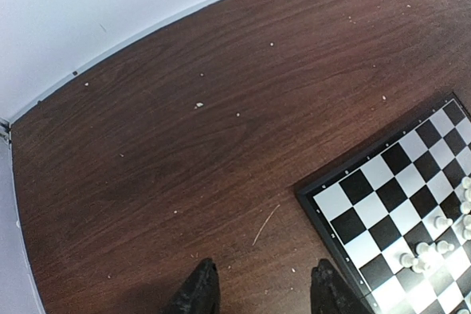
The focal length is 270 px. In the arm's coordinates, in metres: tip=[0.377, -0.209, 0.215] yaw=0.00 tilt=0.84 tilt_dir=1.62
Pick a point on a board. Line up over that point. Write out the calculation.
Board: at (374, 192)
Going straight down, the gripper lands at: (274, 254)
Offset right in the image ≈ 0.114 m
Offset up in the image ≈ 0.064 m
Image right, in the arm's axes = (cos(yaw), sin(yaw)) = (cos(0.00), sin(0.00)) = (1.000, 0.000)
Image up, in the arm's axes = (-sin(yaw), cos(yaw)) = (0.000, 1.000)
Move = offset right × image right + offset up × image up = 0.114 × (1.000, 0.000) + 0.064 × (0.000, 1.000) = (0.114, 0.064) m
New position = tip + move = (0.377, -0.209) + (0.114, 0.064) = (0.491, -0.145) m
Length of the move = √(0.114² + 0.064²) = 0.131 m
Lined up to begin with (within 0.02 m)? 0.131 ≥ 0.02, so no
